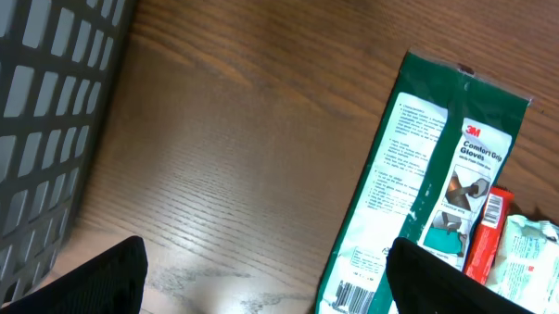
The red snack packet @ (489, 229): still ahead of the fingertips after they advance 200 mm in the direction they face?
no
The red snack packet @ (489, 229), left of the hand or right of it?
right
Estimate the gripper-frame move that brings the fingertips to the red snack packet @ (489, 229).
229 mm right / 135 mm down / 164 mm forward
